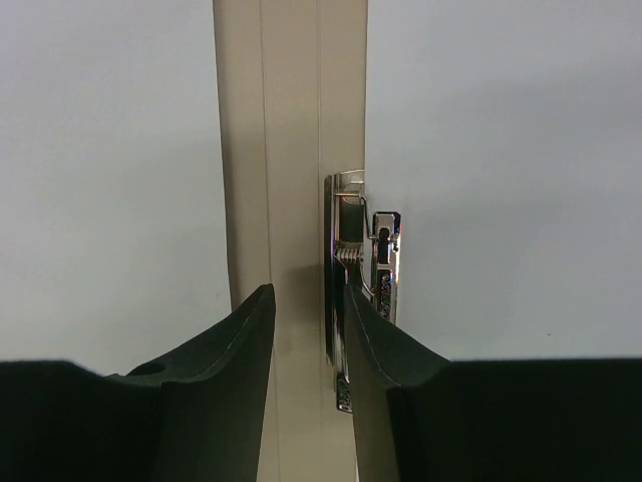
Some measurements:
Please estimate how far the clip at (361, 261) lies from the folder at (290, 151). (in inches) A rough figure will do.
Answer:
about 2 inches
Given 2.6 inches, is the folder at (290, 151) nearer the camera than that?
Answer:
no
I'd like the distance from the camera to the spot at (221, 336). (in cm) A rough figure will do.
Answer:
about 9 centimetres
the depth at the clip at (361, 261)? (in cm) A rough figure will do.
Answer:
about 16 centimetres
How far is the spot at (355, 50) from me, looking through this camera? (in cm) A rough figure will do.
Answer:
about 14 centimetres
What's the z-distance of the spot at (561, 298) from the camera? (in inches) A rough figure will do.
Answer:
about 6 inches
